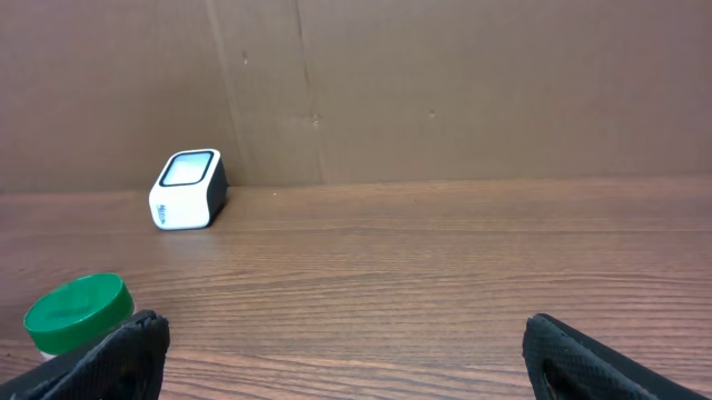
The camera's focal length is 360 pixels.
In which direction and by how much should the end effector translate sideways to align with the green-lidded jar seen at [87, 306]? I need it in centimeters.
left: 20.4
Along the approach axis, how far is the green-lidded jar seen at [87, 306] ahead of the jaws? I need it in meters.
0.141
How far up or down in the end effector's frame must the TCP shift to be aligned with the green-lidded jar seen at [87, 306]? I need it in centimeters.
down: 11.8
